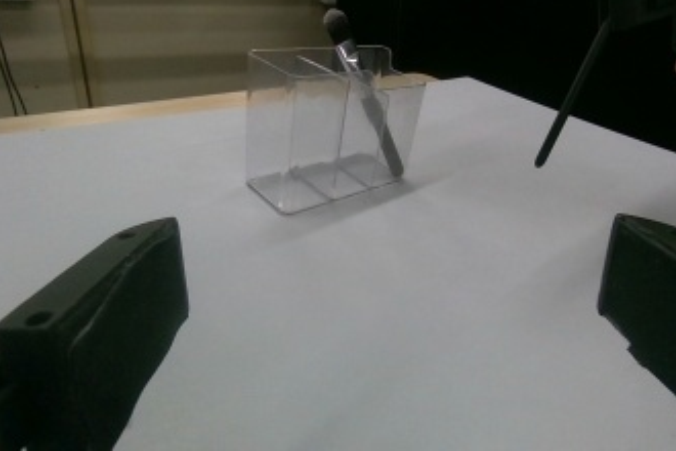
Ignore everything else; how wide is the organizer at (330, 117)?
Approximately 13.1 cm.
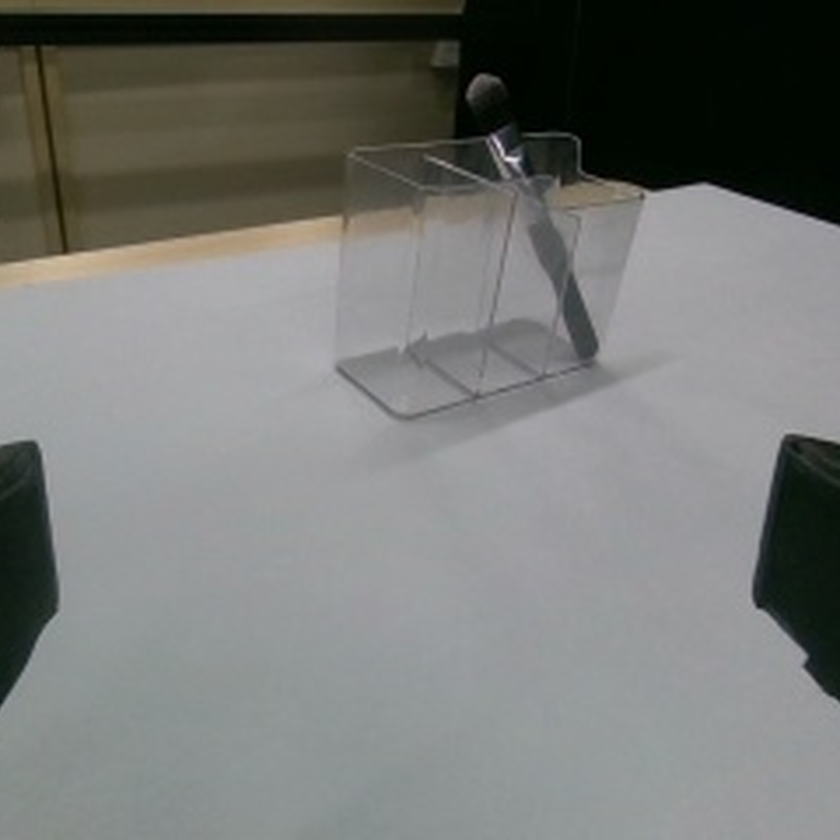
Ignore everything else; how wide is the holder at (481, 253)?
Approximately 13.1 cm.
